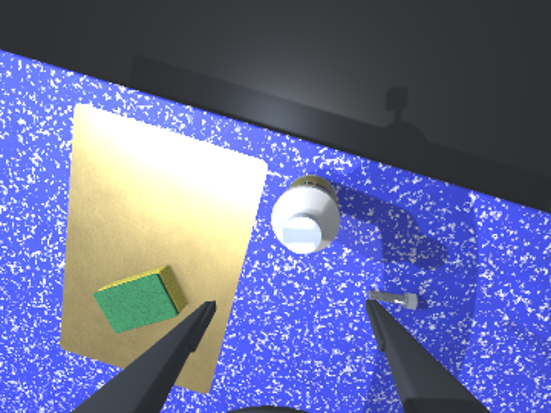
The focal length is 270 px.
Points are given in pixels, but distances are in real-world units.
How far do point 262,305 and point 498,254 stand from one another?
30.3 centimetres

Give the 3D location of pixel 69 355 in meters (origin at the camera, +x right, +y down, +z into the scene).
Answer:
(-0.313, 0.234, 0.458)

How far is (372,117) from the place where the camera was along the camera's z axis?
0.989m

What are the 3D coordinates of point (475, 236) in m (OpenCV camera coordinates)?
(0.240, 0.036, 0.300)

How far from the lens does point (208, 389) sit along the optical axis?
42.6 centimetres

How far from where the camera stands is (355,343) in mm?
362

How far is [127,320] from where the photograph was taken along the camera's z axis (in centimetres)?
38.3

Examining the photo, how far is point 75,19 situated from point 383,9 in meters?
1.115

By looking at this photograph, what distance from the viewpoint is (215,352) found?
0.407 m

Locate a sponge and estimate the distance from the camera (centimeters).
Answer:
(141, 299), 37.0 centimeters

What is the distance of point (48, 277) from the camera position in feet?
1.403

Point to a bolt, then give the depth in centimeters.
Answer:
(395, 297), 32.3 centimeters

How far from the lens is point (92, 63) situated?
3.761 ft

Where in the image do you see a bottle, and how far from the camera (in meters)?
(303, 225), 0.204 meters

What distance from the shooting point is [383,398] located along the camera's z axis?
375mm
